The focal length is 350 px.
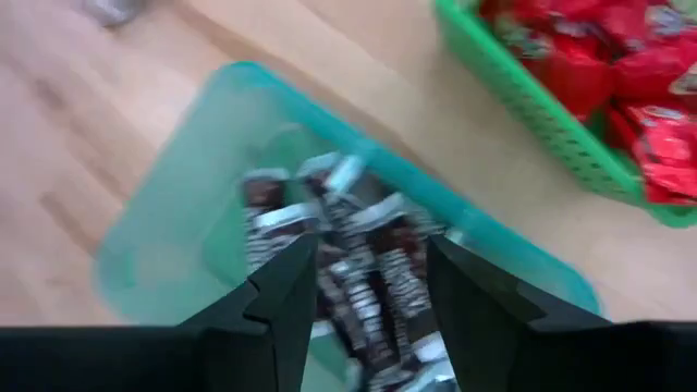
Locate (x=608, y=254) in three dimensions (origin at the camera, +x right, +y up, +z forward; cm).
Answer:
(13.6, -3.1, 18.3)

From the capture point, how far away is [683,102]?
15.2 centimetres

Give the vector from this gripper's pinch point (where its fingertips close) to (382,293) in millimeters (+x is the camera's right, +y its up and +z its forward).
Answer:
(6, -28, 59)

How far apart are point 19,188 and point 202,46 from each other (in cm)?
17.0

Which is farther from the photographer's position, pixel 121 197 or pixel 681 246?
pixel 121 197

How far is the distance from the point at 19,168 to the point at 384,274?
276 mm

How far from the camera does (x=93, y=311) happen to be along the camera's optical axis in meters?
0.234

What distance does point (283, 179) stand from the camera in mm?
206

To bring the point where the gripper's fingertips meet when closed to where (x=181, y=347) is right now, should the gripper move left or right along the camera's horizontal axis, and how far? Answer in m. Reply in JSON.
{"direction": "left", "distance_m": 0.026}

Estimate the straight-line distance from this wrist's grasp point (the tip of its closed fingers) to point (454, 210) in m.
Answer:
0.084

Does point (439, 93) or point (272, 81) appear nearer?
point (272, 81)

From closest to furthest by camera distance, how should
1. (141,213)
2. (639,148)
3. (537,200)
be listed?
(639,148)
(537,200)
(141,213)

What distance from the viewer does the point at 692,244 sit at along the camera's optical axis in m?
0.176

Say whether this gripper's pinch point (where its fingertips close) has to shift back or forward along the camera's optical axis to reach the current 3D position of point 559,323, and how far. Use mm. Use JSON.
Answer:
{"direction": "back", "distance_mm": 50}

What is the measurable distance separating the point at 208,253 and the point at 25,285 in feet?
0.465

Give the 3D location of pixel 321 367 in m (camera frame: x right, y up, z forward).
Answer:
(-0.015, -0.100, 0.204)

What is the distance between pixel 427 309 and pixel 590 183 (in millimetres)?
103

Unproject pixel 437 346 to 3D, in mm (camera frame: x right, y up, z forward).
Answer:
(40, -68, 157)

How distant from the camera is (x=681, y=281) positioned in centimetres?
17.6

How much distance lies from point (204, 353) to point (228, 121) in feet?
0.702

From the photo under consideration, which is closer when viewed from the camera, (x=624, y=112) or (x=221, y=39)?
(x=624, y=112)

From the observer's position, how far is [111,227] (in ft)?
0.780

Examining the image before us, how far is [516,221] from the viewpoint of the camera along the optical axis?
19.2 cm

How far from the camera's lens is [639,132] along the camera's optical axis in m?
0.144

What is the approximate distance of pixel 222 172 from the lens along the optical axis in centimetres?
22.6

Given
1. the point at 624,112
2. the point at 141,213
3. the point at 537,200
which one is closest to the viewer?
the point at 624,112

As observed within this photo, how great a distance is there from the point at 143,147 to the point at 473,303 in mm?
237
